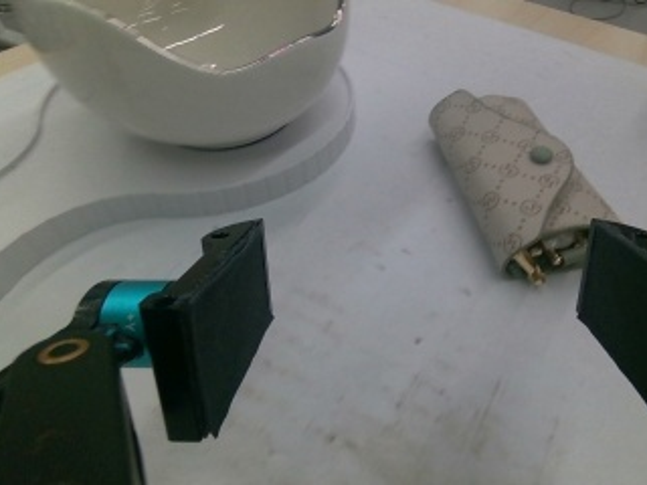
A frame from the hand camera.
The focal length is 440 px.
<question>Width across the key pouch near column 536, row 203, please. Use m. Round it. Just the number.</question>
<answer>0.05</answer>
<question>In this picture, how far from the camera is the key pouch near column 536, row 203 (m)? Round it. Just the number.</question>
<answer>0.18</answer>
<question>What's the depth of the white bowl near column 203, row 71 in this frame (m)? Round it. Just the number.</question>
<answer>0.16</answer>
